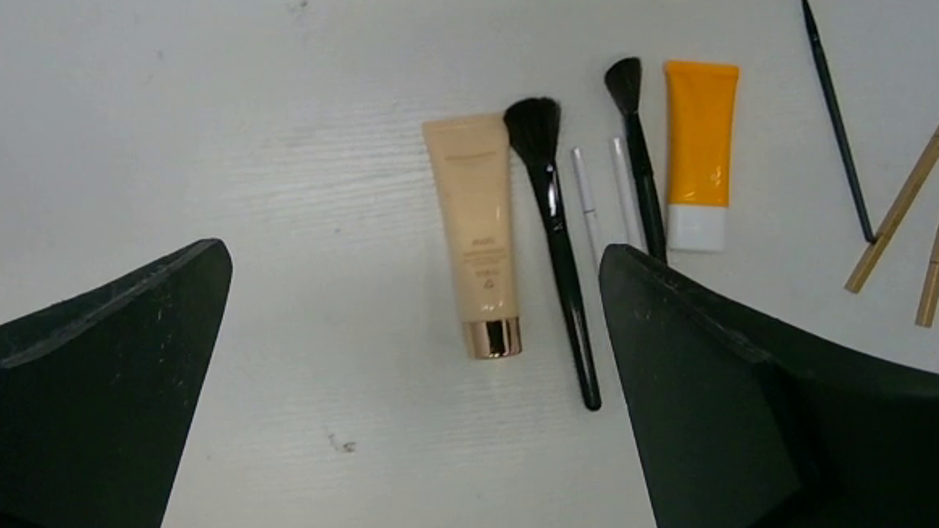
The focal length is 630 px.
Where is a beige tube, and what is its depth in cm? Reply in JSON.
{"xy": [467, 147], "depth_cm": 38.1}
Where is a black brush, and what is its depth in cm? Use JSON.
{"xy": [532, 121], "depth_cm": 37.8}
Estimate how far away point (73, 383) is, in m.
0.087
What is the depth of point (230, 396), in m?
0.380
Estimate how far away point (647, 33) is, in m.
0.397
